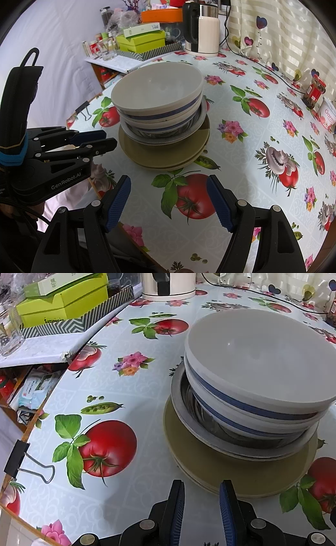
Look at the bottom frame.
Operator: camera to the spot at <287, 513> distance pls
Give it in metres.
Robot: 0.135
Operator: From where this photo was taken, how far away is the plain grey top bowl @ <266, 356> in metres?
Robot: 0.132
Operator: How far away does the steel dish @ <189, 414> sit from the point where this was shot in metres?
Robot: 0.141
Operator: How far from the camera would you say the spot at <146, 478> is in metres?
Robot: 0.173
